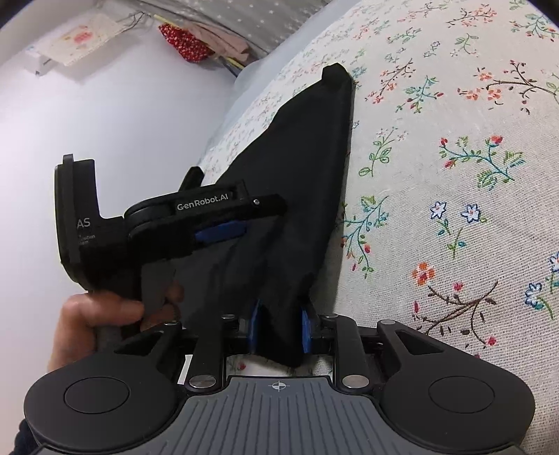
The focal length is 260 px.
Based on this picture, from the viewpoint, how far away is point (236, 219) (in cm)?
19.4

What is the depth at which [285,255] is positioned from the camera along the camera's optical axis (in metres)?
0.172

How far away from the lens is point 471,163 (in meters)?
0.101

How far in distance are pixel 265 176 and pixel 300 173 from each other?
60 mm

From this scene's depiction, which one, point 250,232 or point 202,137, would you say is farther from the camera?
point 202,137

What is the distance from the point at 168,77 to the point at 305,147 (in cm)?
213.8

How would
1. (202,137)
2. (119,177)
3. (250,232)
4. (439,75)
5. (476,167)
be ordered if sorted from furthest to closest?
(202,137), (119,177), (250,232), (439,75), (476,167)

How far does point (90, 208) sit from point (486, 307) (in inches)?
9.08

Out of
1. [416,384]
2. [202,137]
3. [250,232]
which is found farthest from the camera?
[202,137]

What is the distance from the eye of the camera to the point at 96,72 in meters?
1.288

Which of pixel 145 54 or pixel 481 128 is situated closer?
pixel 481 128

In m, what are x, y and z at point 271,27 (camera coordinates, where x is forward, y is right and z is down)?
(1.651, -0.086, -1.796)

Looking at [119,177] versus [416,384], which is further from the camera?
[119,177]

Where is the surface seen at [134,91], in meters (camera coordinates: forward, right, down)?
(1.477, -1.086, -1.113)

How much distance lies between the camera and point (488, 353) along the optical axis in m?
0.068

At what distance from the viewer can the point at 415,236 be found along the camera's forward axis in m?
0.118

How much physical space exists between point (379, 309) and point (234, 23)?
249.3 centimetres

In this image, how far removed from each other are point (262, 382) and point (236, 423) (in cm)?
1.5

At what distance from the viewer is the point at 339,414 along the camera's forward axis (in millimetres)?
45

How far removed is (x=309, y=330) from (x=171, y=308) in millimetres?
137

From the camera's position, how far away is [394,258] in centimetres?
12.3

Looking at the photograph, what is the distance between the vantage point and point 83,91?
1.211m

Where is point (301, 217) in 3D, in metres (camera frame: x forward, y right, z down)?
(0.180, 0.014, -0.017)
